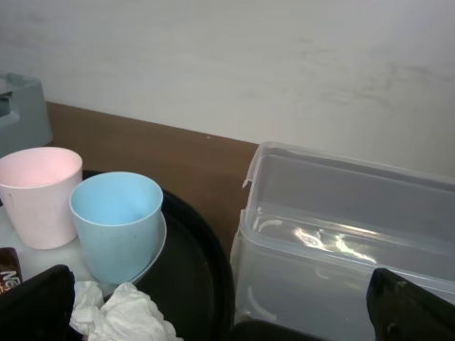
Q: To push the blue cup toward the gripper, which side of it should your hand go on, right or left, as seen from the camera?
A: Left.
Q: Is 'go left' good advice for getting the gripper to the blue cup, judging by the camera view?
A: Yes.
